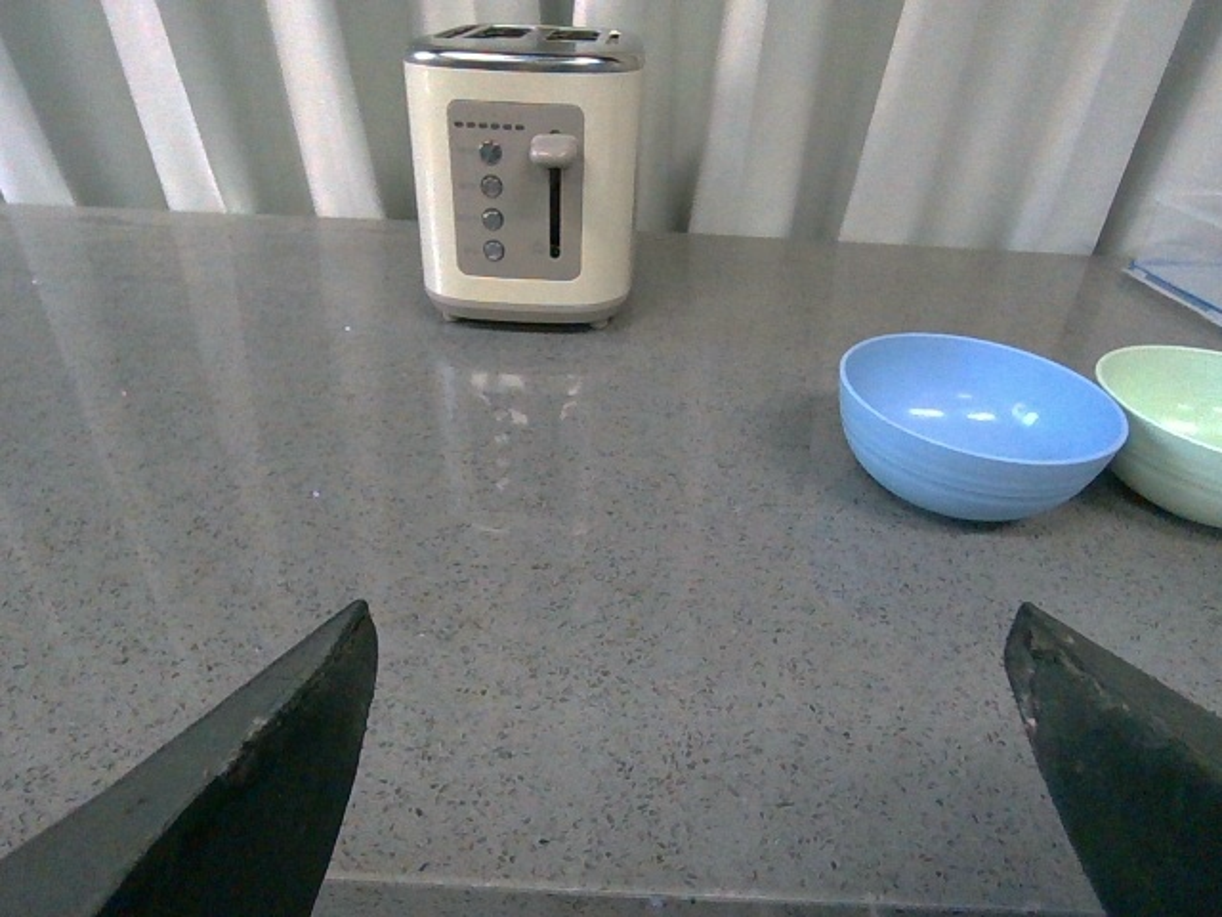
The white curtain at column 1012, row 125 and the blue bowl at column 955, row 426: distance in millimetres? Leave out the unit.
468
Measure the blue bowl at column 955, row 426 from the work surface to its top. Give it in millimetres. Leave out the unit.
56
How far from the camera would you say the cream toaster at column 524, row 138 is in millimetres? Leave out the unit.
474
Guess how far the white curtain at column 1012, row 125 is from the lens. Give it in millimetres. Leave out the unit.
723
